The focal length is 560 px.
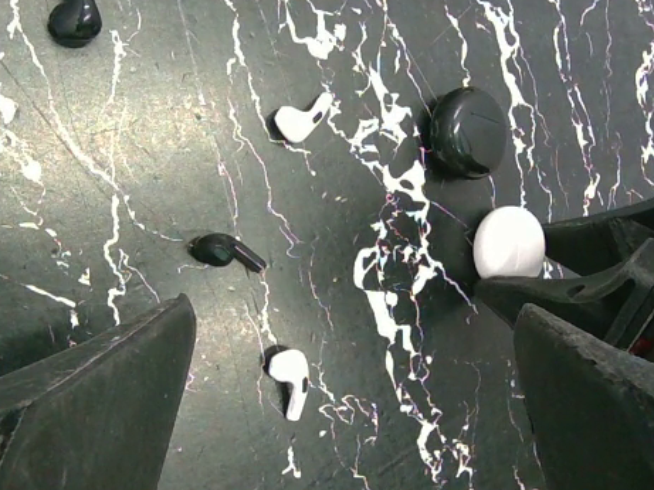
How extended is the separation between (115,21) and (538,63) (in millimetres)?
251

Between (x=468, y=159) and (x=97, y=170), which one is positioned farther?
(x=468, y=159)

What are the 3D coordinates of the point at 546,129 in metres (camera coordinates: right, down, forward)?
(0.141, -0.074, 0.347)

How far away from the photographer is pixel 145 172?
218 mm

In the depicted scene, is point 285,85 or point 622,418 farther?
point 285,85

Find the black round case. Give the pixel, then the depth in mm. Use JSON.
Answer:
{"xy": [464, 130], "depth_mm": 283}

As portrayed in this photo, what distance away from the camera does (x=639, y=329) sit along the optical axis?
8.21 inches

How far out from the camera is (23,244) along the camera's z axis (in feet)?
0.647

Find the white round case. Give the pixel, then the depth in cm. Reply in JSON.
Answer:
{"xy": [508, 244], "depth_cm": 30.5}

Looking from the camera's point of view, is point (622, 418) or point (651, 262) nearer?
point (622, 418)

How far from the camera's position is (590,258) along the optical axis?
30.6cm

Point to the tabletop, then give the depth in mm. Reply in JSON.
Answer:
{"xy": [623, 13], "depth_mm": 393}

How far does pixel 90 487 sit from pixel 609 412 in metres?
0.090

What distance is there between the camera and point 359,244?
27.2 cm

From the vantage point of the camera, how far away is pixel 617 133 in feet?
1.283

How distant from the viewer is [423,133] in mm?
292

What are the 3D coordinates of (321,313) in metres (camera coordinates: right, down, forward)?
(-0.002, 0.032, 0.261)

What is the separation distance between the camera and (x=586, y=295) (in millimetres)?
232

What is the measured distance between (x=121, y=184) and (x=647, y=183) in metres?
0.383

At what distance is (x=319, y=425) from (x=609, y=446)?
18.4 centimetres
